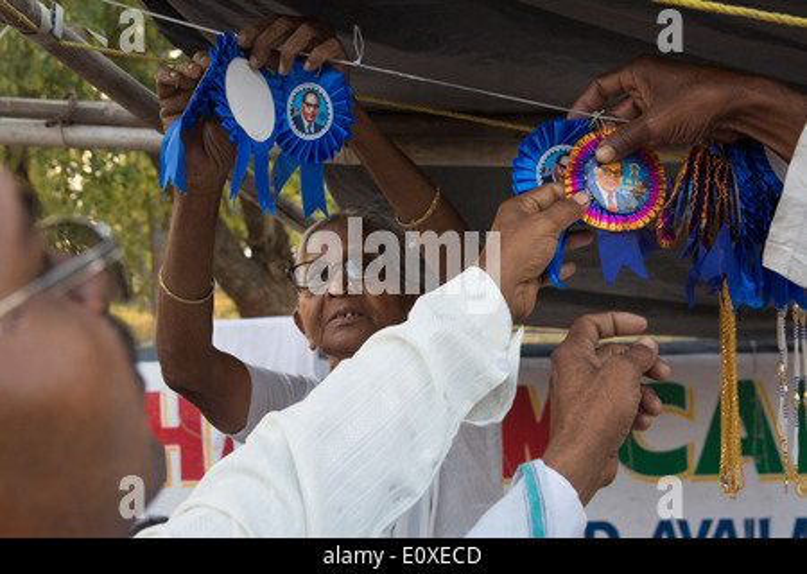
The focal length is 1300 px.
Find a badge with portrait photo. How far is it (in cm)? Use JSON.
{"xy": [312, 130], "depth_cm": 143.9}
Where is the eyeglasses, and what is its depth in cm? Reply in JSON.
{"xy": [327, 271], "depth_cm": 178.1}
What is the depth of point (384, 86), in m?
1.73
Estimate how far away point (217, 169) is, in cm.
150.0
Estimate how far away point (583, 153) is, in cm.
136.9
